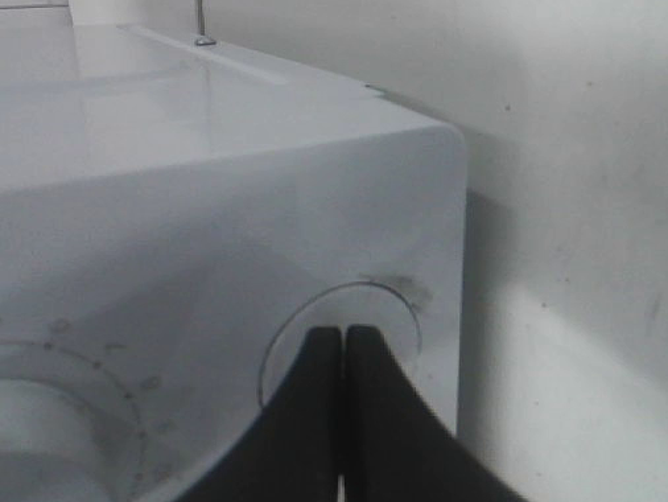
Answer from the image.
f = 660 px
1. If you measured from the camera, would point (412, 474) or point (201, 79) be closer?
point (412, 474)
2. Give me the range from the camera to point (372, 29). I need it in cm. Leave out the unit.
19.1
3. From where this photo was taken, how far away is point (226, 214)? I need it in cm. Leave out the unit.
11.4
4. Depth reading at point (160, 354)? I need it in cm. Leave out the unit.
11.7
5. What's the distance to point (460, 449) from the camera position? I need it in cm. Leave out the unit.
8.1
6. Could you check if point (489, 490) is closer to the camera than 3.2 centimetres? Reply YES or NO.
NO.
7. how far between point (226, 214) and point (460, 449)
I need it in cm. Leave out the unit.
5.6
